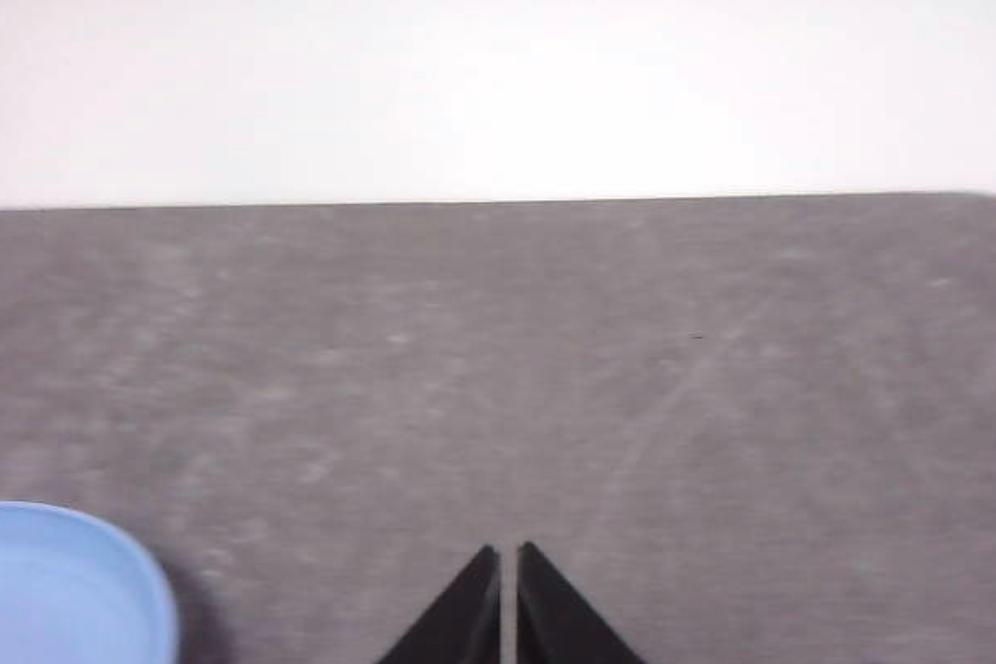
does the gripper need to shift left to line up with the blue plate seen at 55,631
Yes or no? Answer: Yes.
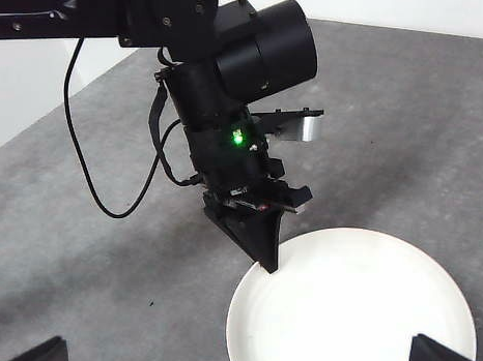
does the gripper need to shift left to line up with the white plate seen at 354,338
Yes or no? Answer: No.
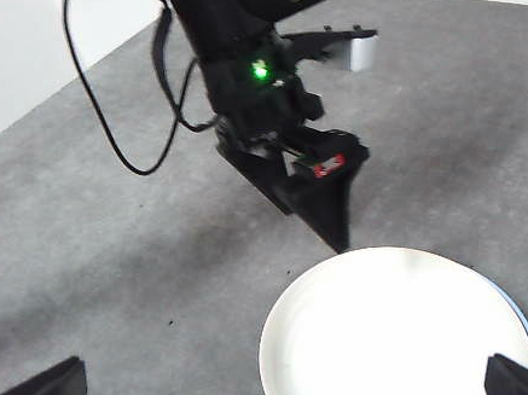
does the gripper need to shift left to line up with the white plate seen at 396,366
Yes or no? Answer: No.
